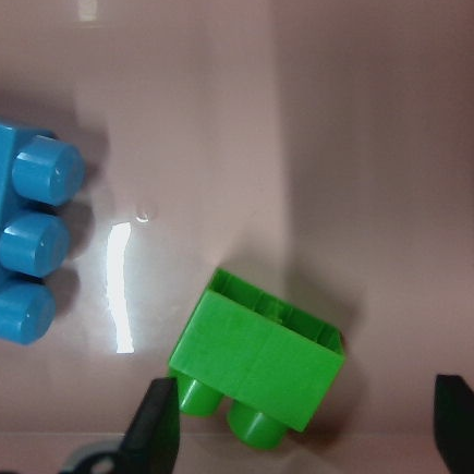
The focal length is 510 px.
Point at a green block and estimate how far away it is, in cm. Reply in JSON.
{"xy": [248, 348], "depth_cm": 20.5}
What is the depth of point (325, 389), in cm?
20.6
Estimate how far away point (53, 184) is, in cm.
20.8
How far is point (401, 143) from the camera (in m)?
0.225
